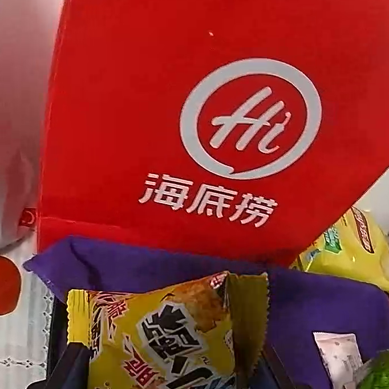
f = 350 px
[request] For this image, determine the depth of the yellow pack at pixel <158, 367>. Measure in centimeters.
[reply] 9.1 centimeters
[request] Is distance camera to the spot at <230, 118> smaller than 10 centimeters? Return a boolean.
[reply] false
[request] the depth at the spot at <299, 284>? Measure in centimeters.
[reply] 30.0 centimeters
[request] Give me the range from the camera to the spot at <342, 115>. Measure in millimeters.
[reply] 197 millimeters
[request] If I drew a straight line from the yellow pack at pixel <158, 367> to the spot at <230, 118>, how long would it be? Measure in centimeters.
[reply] 14.1 centimeters
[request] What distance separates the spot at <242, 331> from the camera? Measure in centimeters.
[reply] 9.4 centimeters
